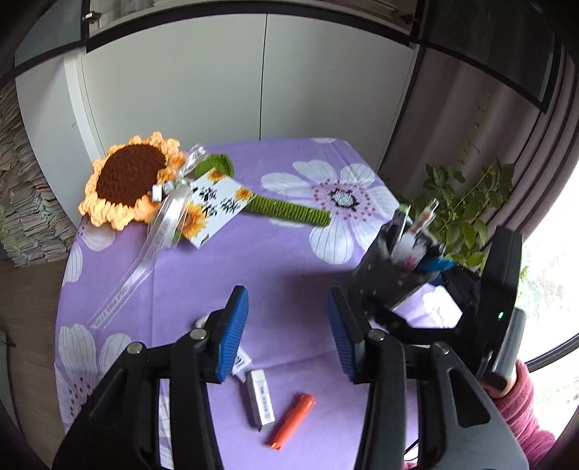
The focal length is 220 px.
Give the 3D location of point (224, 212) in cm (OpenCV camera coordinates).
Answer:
(-8.5, -3.1, 27.7)

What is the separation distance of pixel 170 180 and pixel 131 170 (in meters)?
0.069

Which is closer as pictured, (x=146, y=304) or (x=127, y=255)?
(x=146, y=304)

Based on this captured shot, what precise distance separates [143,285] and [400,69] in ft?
2.992

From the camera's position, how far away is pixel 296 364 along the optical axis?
196 millimetres

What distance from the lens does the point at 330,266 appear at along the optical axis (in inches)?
10.79

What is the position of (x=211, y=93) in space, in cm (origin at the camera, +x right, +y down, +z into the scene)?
(-21.8, -39.2, 48.9)

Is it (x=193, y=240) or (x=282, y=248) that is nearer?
(x=193, y=240)

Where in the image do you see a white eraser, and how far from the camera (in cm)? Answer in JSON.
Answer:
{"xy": [260, 399], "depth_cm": 15.8}

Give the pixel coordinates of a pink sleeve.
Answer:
(520, 407)

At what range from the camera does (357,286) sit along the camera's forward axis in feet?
0.721

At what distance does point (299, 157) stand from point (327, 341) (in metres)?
0.344

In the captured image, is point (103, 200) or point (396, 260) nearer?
point (396, 260)

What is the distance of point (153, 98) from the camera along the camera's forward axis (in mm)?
432

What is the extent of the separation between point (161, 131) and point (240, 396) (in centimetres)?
66.7

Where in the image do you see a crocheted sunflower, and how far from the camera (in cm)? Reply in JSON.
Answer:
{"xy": [130, 176], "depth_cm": 25.2}

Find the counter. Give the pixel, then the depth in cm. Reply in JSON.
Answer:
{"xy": [282, 253], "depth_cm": 28.0}

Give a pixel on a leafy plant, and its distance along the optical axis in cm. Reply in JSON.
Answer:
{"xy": [466, 216], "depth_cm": 49.9}

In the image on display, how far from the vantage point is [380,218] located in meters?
0.339

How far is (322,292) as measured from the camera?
0.823 ft

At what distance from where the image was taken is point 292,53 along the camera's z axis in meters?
0.458

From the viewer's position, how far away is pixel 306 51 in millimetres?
459
